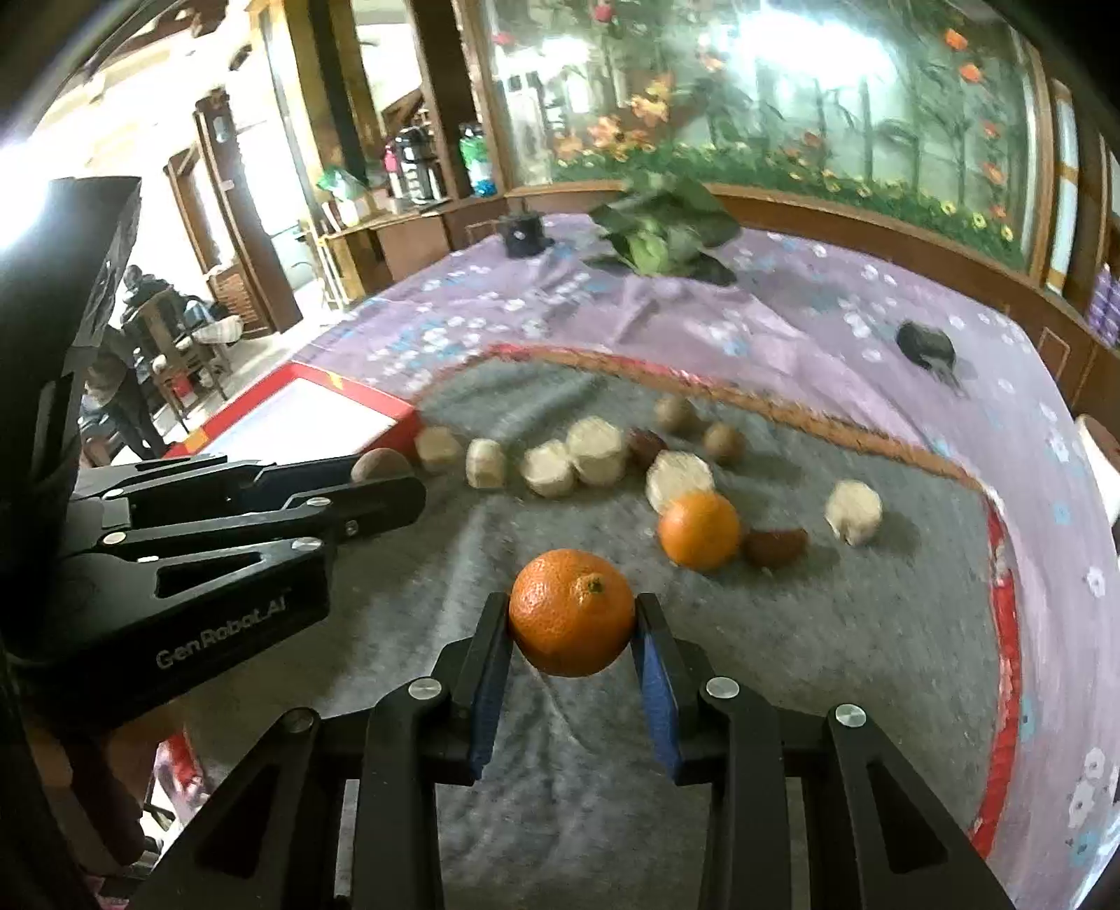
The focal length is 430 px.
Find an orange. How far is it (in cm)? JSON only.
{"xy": [569, 601], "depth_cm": 10.0}
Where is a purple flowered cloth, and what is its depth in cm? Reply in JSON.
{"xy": [810, 317], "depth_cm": 32.8}
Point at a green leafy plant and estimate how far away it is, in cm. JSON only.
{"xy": [663, 222], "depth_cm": 35.4}
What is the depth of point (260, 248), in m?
2.48
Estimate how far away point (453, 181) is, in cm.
130.7
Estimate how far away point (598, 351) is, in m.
0.30
